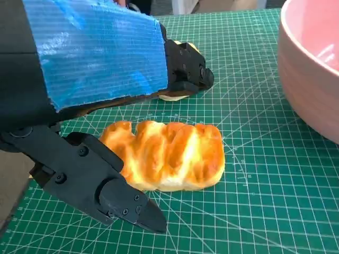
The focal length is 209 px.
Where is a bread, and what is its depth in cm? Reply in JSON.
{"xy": [164, 155], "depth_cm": 16.3}
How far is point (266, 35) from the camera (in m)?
0.321
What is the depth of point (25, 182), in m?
0.209
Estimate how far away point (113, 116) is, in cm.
25.1
